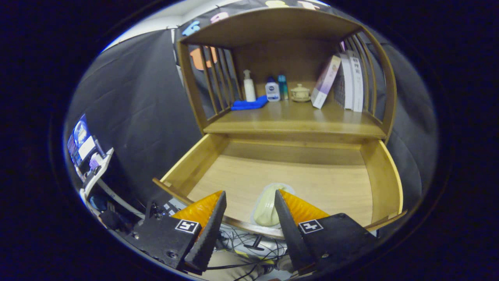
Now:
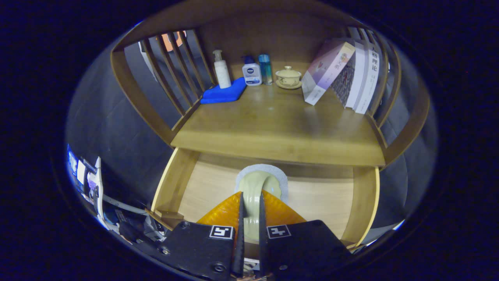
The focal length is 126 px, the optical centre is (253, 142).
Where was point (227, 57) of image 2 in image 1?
[254, 77]
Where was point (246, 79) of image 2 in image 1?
[268, 95]
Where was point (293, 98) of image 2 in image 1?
[304, 107]
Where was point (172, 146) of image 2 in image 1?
[204, 132]
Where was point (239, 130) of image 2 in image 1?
[264, 120]
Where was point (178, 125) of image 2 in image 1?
[212, 118]
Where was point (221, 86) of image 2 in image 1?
[248, 100]
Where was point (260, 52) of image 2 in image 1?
[279, 74]
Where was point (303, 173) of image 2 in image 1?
[318, 161]
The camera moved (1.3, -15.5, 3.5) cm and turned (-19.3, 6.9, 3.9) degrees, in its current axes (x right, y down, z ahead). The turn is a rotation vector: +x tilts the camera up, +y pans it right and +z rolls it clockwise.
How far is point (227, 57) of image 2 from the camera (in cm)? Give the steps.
Match in image 1: (254, 77)
Lens distortion: too large to triangulate
Depth ≈ 34.7 cm
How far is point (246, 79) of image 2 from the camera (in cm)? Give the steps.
Match in image 1: (268, 95)
Lens distortion: too large to triangulate
Depth ≈ 39.1 cm
